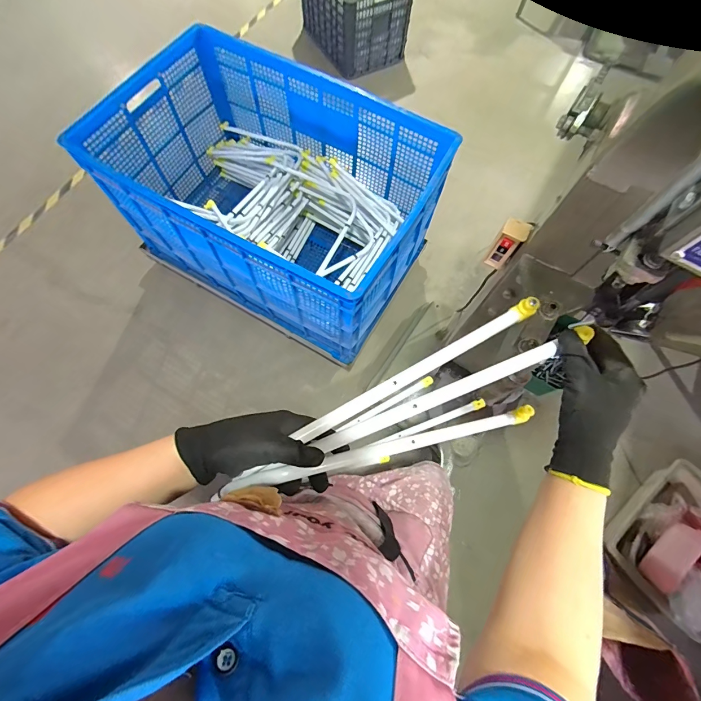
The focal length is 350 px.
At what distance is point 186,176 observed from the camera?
154.7cm

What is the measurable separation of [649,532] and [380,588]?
1.558m

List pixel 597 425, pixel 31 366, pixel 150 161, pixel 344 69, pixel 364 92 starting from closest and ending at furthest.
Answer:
pixel 597 425 < pixel 364 92 < pixel 150 161 < pixel 31 366 < pixel 344 69

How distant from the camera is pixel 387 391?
1.334 ft

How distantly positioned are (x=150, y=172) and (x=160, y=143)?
11.5 cm

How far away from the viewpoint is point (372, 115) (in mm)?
1198

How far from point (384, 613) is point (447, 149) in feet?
3.943

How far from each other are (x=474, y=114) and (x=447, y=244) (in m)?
0.831

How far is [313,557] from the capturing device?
0.752ft

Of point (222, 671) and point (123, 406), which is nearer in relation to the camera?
point (222, 671)

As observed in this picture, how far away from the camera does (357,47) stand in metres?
1.918

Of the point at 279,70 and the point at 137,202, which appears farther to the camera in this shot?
the point at 279,70

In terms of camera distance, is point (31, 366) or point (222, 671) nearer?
point (222, 671)

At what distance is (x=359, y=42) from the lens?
189.2cm

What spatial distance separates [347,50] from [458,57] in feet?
2.032

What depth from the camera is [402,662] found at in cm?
19.4

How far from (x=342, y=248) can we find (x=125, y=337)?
3.295 feet

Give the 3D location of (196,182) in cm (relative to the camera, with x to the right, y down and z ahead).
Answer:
(-70.2, -76.7, 161.8)

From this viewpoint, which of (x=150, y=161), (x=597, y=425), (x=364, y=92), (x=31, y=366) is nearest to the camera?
(x=597, y=425)

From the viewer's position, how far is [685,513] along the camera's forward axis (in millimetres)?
1231

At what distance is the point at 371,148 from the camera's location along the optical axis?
1.307m

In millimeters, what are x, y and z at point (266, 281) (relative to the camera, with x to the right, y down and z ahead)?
(-262, -214, 1107)

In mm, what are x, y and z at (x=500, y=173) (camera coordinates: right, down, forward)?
(788, -927, 1856)
